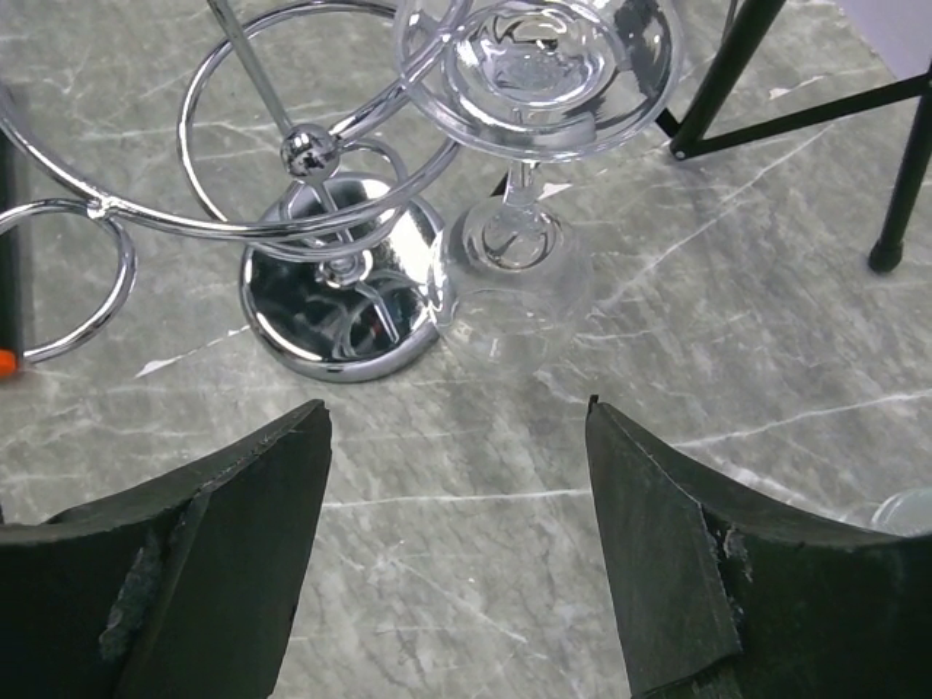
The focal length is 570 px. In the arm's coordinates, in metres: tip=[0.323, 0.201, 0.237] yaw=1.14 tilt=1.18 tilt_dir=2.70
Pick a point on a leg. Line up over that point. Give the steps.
Leg: at (730, 69)
Spot straight below the gripper: (468, 481)
Offset right in the picture ≈ 0.151 m
Offset up in the picture ≈ 0.223 m
Picture right, in the arm's axes = (cos(yaw), sin(yaw)) = (cos(1.14), sin(1.14)) = (0.418, 0.909)
Picture up, in the arm's axes = (-sin(yaw), cos(yaw)) = (-0.909, 0.418)
Move = offset right * picture right + offset up * picture up = 0.151 * (0.418, 0.909) + 0.223 * (-0.909, 0.418) = (-0.140, 0.230) m
Target = tip + move = (0.323, 0.201) + (-0.140, 0.230) = (0.183, 0.431) m
Distance to move = sqrt((-0.140)^2 + 0.230^2) = 0.269 m
Lined up before the move (within 0.02 m)? 0.269 >= 0.02, so no
